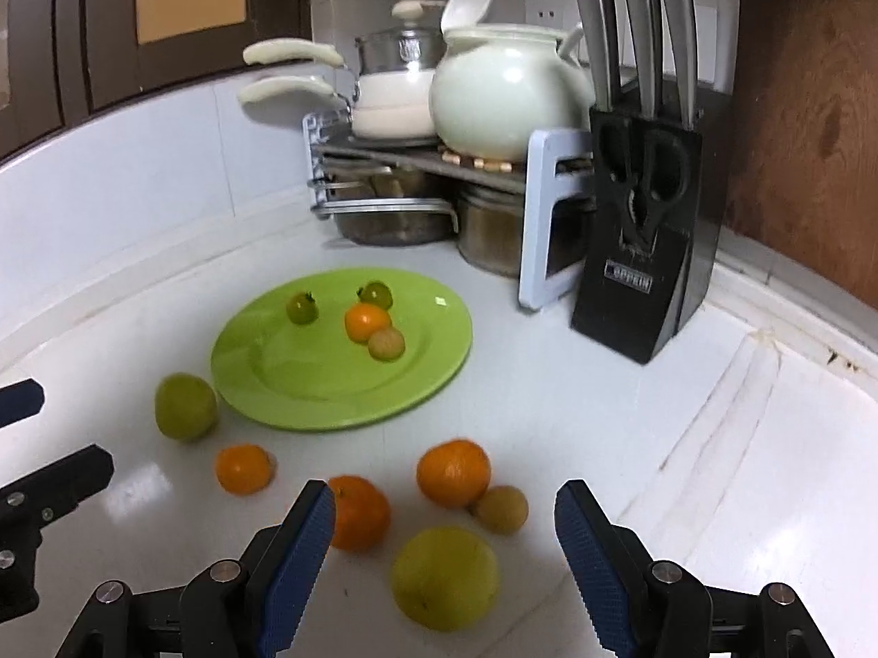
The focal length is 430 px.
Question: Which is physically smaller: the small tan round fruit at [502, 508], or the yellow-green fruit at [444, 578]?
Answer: the small tan round fruit

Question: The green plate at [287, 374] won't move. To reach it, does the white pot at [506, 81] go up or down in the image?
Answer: down

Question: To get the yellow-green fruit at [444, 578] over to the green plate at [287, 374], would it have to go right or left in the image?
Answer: left

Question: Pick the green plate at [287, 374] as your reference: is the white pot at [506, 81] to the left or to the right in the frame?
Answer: right

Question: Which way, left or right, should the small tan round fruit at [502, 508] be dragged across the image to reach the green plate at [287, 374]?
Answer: left

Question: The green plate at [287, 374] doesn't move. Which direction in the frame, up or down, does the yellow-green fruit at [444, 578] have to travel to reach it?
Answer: up

